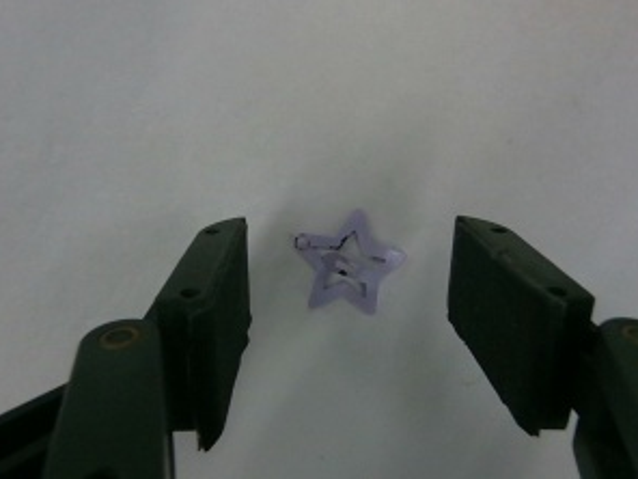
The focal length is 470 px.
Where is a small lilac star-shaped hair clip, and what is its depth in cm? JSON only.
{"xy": [348, 279], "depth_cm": 13.4}
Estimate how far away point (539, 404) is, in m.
0.074
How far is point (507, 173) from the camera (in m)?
0.133
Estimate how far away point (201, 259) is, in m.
0.082
